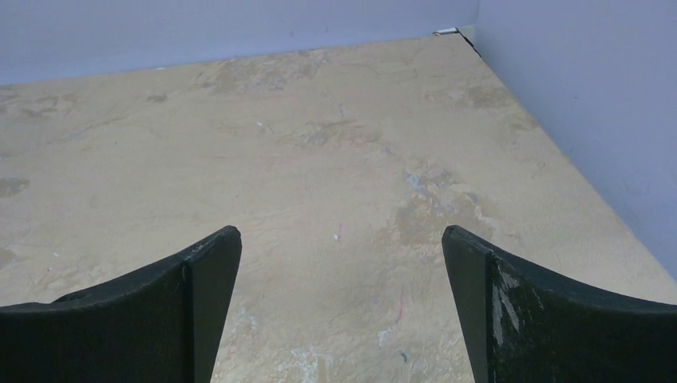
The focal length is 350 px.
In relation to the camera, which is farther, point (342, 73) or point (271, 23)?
point (271, 23)

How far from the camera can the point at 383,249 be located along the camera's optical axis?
0.878ft

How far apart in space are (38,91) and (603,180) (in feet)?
2.051

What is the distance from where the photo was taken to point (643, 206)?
0.289 meters

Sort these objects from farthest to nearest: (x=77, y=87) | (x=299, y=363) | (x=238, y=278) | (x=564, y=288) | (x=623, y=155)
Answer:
(x=77, y=87)
(x=623, y=155)
(x=238, y=278)
(x=299, y=363)
(x=564, y=288)

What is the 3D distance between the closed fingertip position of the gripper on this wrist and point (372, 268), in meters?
0.116

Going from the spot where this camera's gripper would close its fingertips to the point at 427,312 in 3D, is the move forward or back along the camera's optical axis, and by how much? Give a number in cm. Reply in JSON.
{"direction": "forward", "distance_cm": 8.6}

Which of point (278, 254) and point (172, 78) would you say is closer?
point (278, 254)

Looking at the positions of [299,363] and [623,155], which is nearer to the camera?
[299,363]

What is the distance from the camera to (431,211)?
0.291 m

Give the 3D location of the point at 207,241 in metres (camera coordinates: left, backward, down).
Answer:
(0.048, -0.121, 0.015)

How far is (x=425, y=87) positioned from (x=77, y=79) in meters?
0.428

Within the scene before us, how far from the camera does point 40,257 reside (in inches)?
10.47

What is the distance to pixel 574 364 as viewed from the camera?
0.066m

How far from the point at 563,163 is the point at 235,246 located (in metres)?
0.315

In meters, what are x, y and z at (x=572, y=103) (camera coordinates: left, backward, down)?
(-0.230, -0.346, -0.095)

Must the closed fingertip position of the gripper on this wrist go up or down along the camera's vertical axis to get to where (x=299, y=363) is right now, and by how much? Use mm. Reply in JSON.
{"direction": "down", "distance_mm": 89}

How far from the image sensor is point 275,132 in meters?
0.355

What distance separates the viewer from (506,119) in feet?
1.203

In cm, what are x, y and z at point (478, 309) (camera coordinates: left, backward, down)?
(-4.3, -11.2, 3.6)

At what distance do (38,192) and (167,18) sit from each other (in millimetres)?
255

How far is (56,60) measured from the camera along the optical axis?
0.440 meters

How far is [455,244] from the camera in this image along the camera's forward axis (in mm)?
136

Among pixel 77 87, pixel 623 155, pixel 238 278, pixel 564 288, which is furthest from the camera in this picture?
pixel 77 87

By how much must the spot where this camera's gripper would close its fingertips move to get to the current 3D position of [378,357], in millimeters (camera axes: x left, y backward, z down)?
(-23, -69, 86)

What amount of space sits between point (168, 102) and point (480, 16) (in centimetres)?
43.0

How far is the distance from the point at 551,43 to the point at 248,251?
36.8 cm
